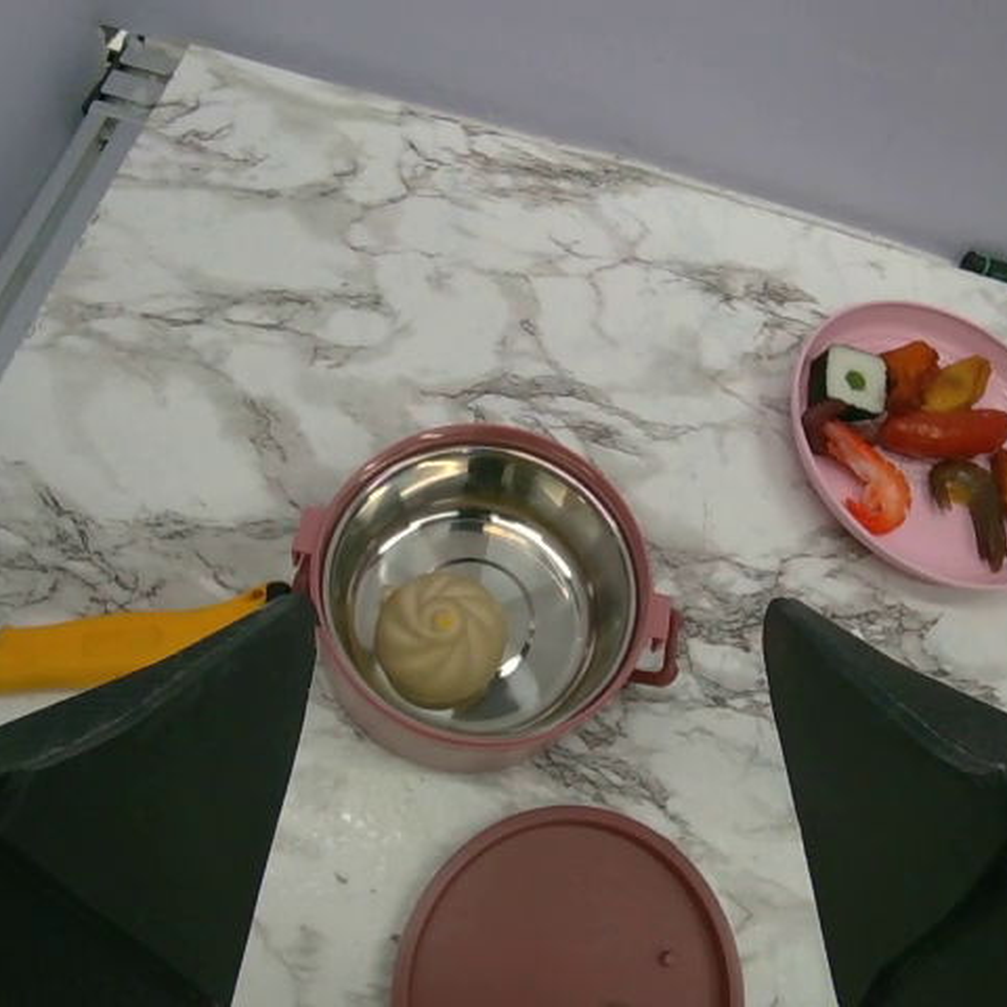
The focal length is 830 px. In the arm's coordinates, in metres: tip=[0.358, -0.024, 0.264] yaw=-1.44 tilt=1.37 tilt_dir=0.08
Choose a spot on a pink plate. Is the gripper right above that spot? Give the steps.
Pink plate: pixel (930, 546)
Spot straight below the gripper: (428, 814)
Offset right in the image ~ 0.280 m
Offset up in the image ~ 0.156 m
Image right, in the arm's axes = (cos(yaw), sin(yaw)) = (cos(-1.44), sin(-1.44)) = (0.130, -0.991)
Image up, in the arm's axes = (-sin(yaw), cos(yaw)) = (0.991, 0.130)
Move = offset right * image right + offset up * image up = 0.280 * (0.130, -0.991) + 0.156 * (0.991, 0.130) = (0.191, -0.257) m
Target = tip + move = (0.358, -0.024) + (0.191, -0.257) = (0.549, -0.281) m
Length of the move = sqrt(0.191**2 + (-0.257)**2) = 0.320 m
Lined up (within 0.02 m)? 0.320 >= 0.02, so no
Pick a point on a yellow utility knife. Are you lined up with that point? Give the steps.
Yellow utility knife: pixel (91, 651)
Spot straight below the gripper: (428, 814)
Offset right in the image ~ -0.146 m
Offset up in the image ~ 0.057 m
Image right, in the arm's axes = (cos(yaw), sin(yaw)) = (cos(-1.44), sin(-1.44)) = (0.130, -0.991)
Image up, in the arm's axes = (-sin(yaw), cos(yaw)) = (0.991, 0.130)
Move = offset right * image right + offset up * image up = -0.146 * (0.130, -0.991) + 0.057 * (0.991, 0.130) = (0.038, 0.152) m
Target = tip + move = (0.358, -0.024) + (0.038, 0.152) = (0.396, 0.128) m
Length of the move = sqrt(0.038**2 + 0.152**2) = 0.157 m
Lined up (within 0.02 m)? 0.157 >= 0.02, so no
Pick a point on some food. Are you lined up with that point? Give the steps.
Food: pixel (439, 634)
Spot straight below the gripper: (428, 814)
Offset right in the image ~ -0.003 m
Offset up in the image ~ 0.068 m
Image right, in the arm's axes = (cos(yaw), sin(yaw)) = (cos(-1.44), sin(-1.44)) = (0.130, -0.991)
Image up, in the arm's axes = (-sin(yaw), cos(yaw)) = (0.991, 0.130)
Move = offset right * image right + offset up * image up = -0.003 * (0.130, -0.991) + 0.068 * (0.991, 0.130) = (0.067, 0.012) m
Target = tip + move = (0.358, -0.024) + (0.067, 0.012) = (0.425, -0.012) m
Length of the move = sqrt(0.067**2 + 0.012**2) = 0.068 m
Lined up (within 0.02 m)? 0.068 >= 0.02, so no
